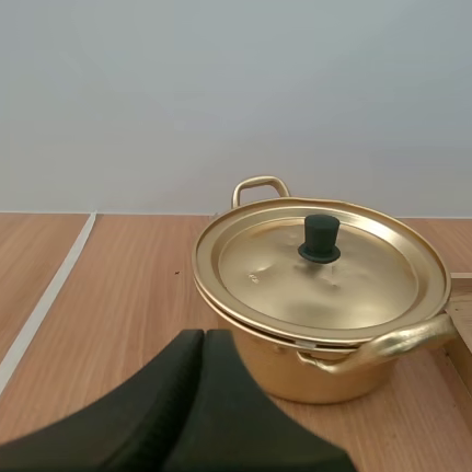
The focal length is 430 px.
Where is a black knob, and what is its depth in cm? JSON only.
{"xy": [318, 249], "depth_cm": 27.6}
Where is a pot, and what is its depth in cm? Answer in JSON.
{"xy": [327, 289], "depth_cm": 25.8}
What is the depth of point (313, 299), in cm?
25.1
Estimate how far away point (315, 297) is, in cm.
25.3
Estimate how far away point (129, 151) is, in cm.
45.3
